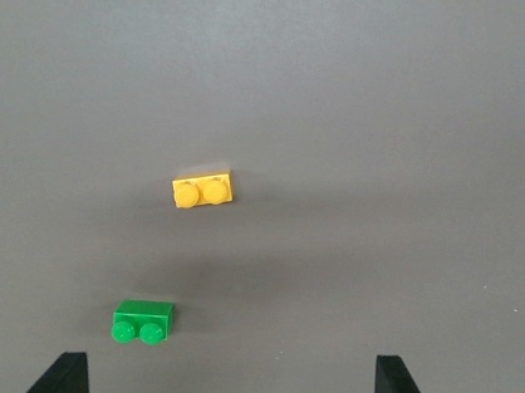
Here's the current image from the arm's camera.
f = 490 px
**Question:** Do you know how far the fingertips are from the green brick at (145, 320) (m)? A rough figure will do. Tell me briefly.
**Answer:** 0.43 m, roughly.

**Question:** Do you know how far the fingertips are from the yellow block at (209, 188) (m)? A rough figure will do. Tell me briefly.
**Answer:** 0.37 m, roughly.

